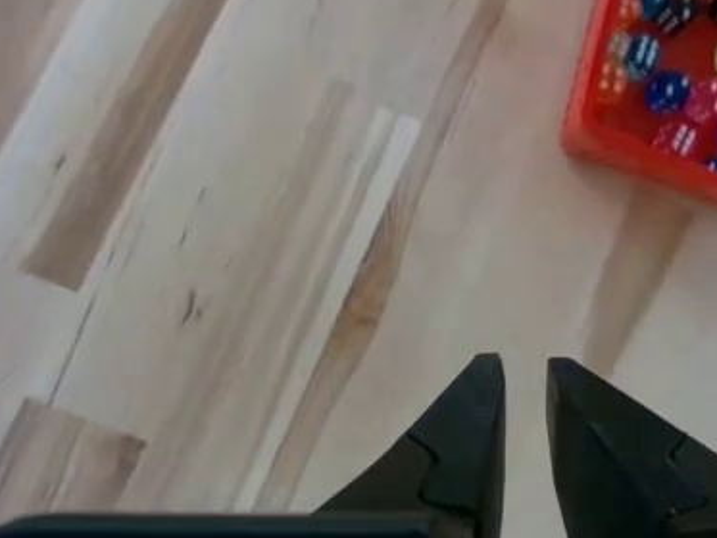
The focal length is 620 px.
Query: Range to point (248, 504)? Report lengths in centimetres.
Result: 24.0 cm
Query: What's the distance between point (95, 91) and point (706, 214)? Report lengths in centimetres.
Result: 25.3 cm
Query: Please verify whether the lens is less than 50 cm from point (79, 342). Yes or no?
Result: Yes
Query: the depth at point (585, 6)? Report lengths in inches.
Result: 10.3 in
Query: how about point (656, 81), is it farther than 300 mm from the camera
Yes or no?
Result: No
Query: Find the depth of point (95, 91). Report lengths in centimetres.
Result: 24.8 cm
